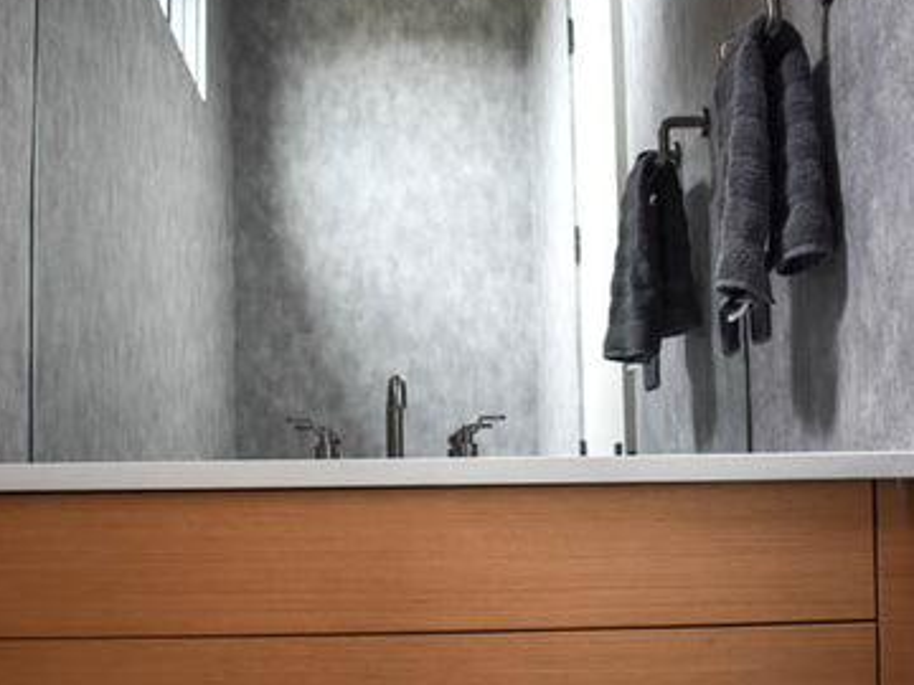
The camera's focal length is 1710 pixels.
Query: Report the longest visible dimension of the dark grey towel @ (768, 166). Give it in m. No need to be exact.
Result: 0.3 meters.
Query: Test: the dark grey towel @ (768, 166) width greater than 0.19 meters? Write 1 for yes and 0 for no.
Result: 0
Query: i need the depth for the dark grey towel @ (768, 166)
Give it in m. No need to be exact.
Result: It's roughly 2.0 meters from the lens.
